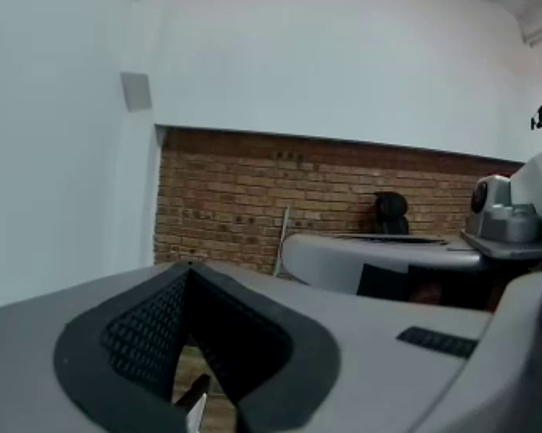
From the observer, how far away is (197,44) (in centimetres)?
103.9

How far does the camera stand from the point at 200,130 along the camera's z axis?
1.29 metres

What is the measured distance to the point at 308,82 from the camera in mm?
1248

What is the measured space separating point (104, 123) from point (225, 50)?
78.5 cm

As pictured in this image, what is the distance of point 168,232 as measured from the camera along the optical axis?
1.36 m

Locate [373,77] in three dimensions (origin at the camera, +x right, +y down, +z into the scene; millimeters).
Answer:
(686, -799, 1349)

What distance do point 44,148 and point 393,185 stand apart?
191.3cm

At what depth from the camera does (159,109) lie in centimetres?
106.5

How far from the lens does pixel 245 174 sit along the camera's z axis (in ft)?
4.62

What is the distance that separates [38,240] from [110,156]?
1.844ft

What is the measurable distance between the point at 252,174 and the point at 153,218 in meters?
0.64

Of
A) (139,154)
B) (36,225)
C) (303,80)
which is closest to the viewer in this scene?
(36,225)

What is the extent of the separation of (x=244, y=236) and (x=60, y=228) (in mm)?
1013

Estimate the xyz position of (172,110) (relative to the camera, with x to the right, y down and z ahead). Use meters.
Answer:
(-0.502, -0.552, 1.086)

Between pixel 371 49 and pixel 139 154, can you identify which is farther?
pixel 371 49

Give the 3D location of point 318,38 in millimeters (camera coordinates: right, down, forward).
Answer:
(356, -1020, 1216)

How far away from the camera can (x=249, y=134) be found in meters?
1.37

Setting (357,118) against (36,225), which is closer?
(36,225)

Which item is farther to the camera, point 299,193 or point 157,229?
point 299,193

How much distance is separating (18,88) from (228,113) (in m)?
0.99

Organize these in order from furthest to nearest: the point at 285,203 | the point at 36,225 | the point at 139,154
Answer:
the point at 285,203, the point at 139,154, the point at 36,225

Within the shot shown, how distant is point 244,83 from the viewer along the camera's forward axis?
3.795 feet

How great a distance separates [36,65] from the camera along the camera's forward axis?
32.5 cm
